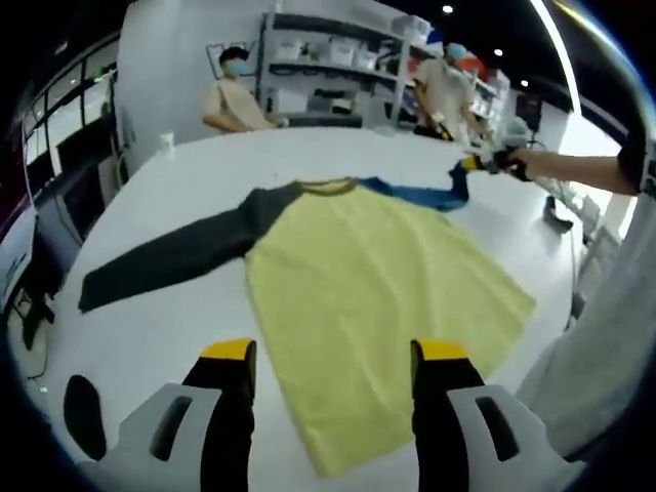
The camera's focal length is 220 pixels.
How much farther away does the surface at (298, 293) sit than the surface at (349, 338)? Answer in a sentence. -> The depth of the surface at (298, 293) exceeds that of the surface at (349, 338) by 0.034 meters.
How much is the distance from the surface at (422, 293) to the surface at (298, 293)? Answer in a sentence. -> The distance of the surface at (422, 293) from the surface at (298, 293) is about 0.147 meters.
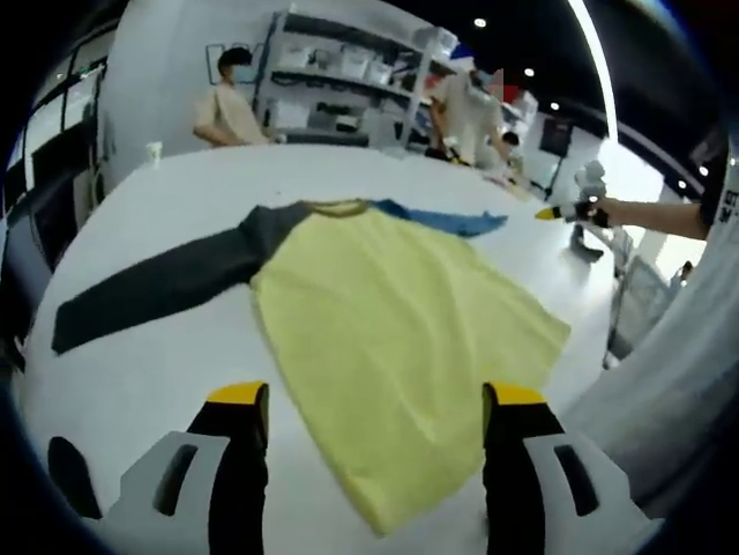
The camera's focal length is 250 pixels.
How much is the distance from the surface at (263, 354) to the surface at (274, 345)? Answer in a sentence. -> The distance of the surface at (263, 354) from the surface at (274, 345) is about 0.015 meters.
